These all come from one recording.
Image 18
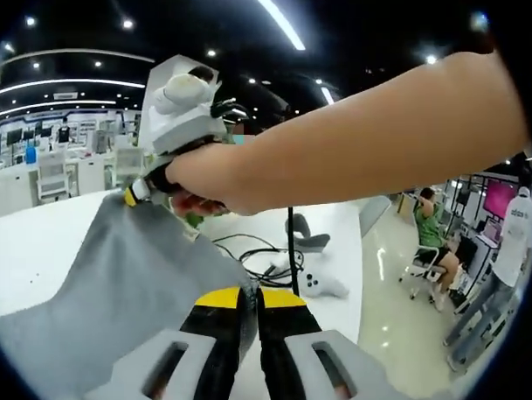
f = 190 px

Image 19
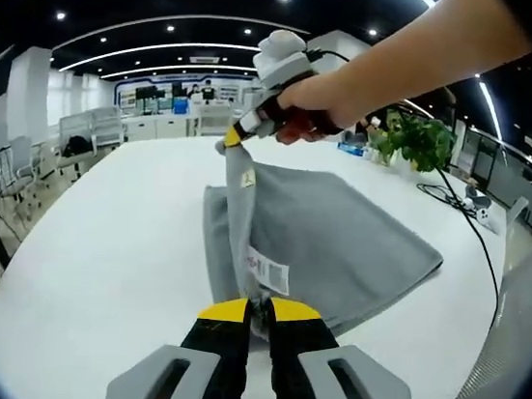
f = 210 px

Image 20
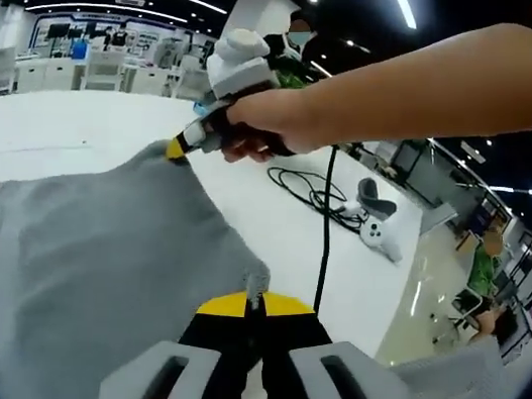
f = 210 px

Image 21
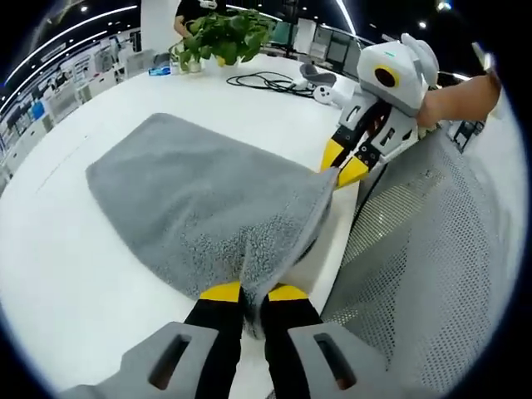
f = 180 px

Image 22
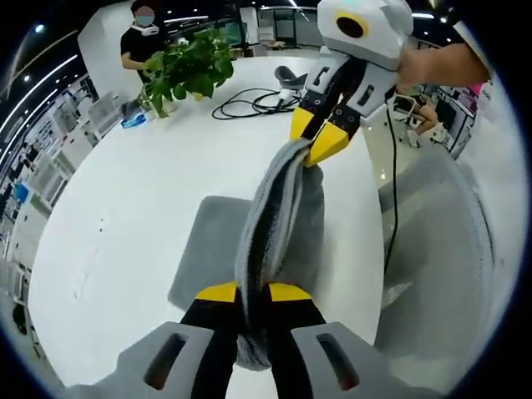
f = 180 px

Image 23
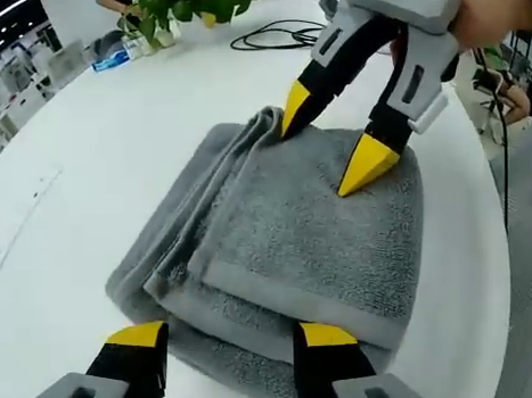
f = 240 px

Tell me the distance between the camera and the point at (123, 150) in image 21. 23.5 centimeters.
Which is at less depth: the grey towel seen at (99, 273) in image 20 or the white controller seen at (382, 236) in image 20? The grey towel.
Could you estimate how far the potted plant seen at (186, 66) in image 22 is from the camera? 39.4 centimeters.
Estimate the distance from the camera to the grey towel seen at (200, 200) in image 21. 18.4 centimeters.
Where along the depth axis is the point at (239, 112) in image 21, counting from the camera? 34.8 centimeters.
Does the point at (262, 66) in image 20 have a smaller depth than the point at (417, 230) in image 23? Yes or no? No.
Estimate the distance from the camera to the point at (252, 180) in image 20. 50.9 centimeters.
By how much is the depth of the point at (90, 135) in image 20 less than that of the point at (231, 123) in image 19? 222.6 centimeters.
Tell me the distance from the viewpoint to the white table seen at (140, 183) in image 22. 37.0 centimeters.
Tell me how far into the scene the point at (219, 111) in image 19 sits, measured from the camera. 252.7 centimeters.
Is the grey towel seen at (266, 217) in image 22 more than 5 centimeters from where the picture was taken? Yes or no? Yes.
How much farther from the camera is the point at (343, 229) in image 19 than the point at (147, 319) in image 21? 20.8 centimeters.
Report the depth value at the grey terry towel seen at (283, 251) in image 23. 13.5 centimeters.
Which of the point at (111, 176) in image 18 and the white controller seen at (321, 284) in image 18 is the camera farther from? The point at (111, 176) in image 18.
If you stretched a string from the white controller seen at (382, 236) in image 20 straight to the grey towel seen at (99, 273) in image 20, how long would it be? 53.5 centimeters.
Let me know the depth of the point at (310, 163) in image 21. 27.0 centimeters.
